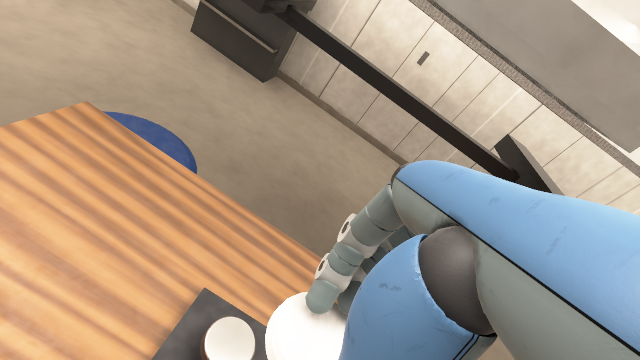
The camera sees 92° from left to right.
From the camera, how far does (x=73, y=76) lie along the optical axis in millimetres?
2090

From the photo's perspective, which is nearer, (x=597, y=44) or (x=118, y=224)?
(x=118, y=224)

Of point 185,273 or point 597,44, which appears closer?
point 185,273

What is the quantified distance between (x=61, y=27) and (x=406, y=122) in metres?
3.441

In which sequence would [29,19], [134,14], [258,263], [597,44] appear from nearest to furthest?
[258,263] → [597,44] → [29,19] → [134,14]

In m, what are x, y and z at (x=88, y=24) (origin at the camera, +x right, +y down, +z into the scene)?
(-1.941, -1.304, 2.584)

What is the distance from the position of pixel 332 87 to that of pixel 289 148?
53.62 inches

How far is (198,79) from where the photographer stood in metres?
2.908

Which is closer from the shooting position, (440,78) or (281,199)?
(281,199)

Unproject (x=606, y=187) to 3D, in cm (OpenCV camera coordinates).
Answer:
(337.6, 8.8, 363.2)

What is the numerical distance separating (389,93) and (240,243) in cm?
162.9

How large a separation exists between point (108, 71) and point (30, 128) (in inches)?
76.87

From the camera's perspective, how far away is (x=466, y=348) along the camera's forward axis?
103 mm

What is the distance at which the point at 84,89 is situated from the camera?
2.062 metres

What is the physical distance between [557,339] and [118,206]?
82.4cm

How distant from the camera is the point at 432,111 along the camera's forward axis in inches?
82.17

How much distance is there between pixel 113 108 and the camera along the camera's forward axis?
2.083 meters

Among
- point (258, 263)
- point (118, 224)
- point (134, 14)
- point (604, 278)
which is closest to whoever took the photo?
point (604, 278)

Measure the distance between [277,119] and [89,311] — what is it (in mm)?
2777

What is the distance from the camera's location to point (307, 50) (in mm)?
3737

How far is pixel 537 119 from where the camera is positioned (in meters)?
3.470

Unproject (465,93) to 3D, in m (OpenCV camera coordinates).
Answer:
(1.665, -0.990, 3.527)

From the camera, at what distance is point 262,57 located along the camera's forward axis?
11.350 feet
